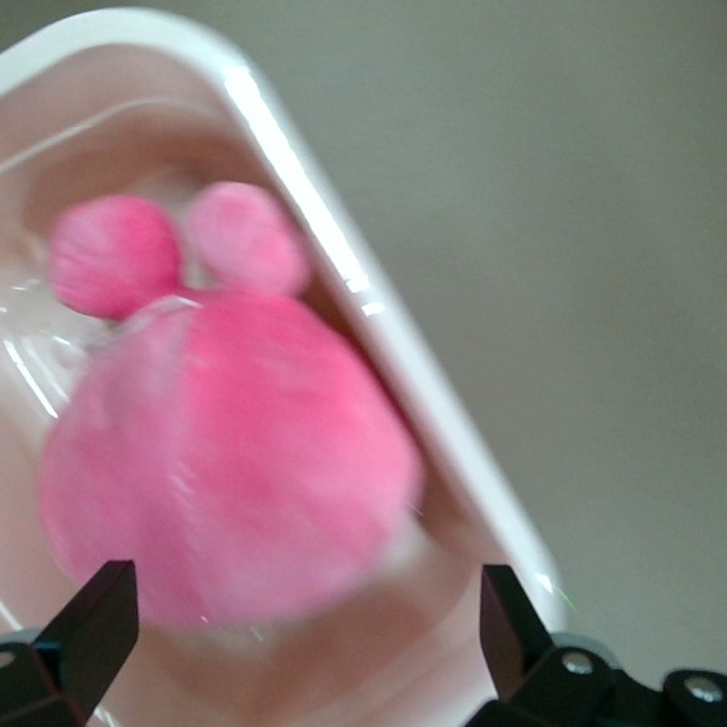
(1) Which way to the toy at column 230, row 450 from the tool tip, left or right?
Solution: Pretty sure it's left.
(2) What is the projected distance from the fingertips to the toy at column 230, row 450 along the approach direction?
Solution: Roughly 2.1 in ahead of the tips.
